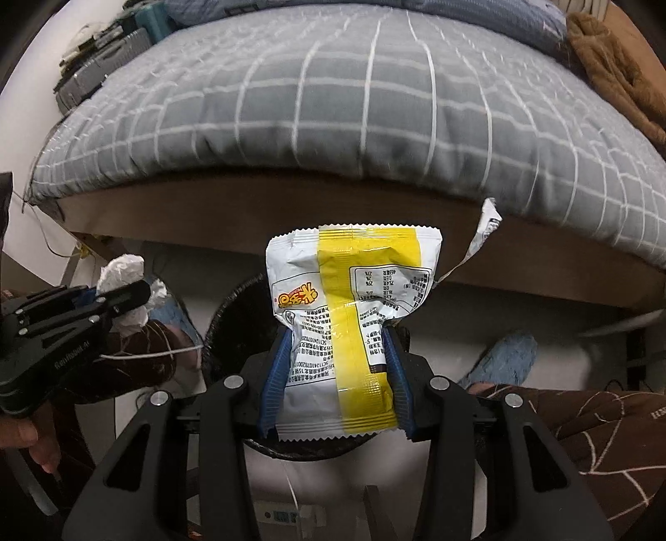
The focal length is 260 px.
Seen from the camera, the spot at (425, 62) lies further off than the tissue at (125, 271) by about 0.022 meters.
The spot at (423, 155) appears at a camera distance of 0.161 meters.
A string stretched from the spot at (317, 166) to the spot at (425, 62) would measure 0.132 meters.
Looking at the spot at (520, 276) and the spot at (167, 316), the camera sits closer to the spot at (520, 276).
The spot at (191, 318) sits 0.602 meters from the camera.
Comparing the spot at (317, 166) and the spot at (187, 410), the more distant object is the spot at (317, 166).
